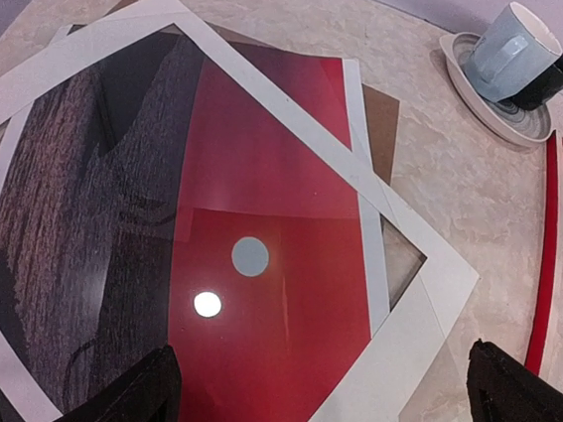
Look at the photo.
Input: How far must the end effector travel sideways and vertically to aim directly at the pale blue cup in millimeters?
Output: 200 right; 94 up
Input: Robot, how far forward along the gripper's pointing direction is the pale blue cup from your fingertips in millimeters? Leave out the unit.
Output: 260
